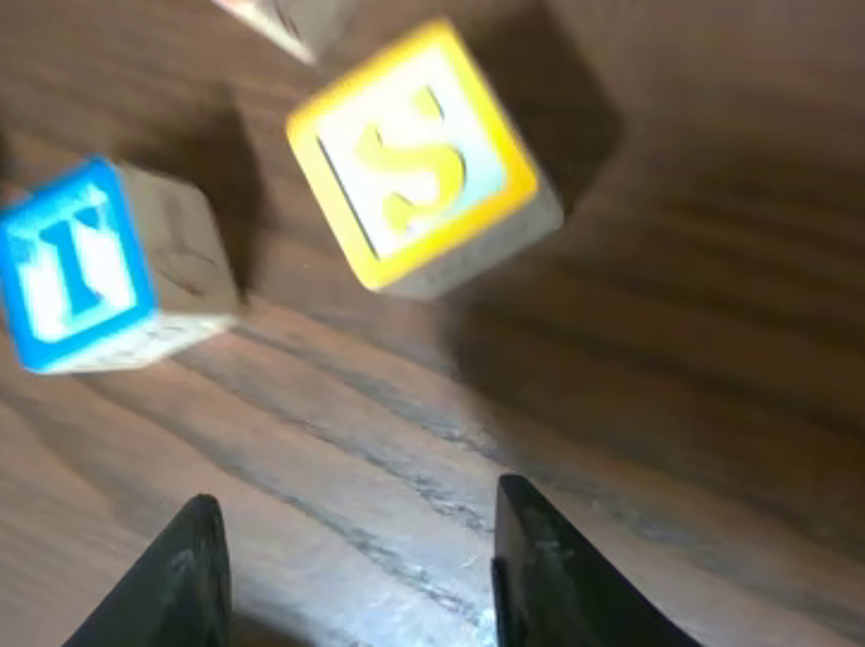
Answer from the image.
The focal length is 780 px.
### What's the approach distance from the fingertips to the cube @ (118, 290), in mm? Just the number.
48

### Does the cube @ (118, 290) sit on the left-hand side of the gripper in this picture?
yes

